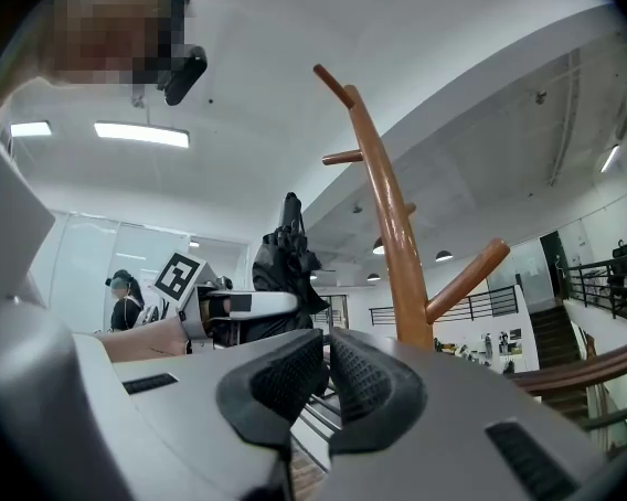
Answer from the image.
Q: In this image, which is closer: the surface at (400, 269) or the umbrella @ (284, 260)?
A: surface at (400, 269)
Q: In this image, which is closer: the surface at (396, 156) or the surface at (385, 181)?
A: surface at (385, 181)
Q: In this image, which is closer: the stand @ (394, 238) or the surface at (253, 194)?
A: stand @ (394, 238)
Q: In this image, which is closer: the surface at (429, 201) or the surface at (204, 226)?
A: surface at (204, 226)
